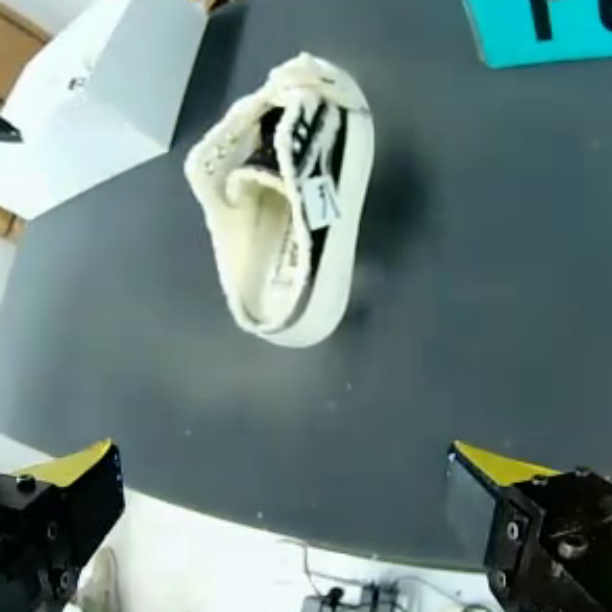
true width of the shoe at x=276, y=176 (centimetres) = 12
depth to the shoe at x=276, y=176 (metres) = 0.29
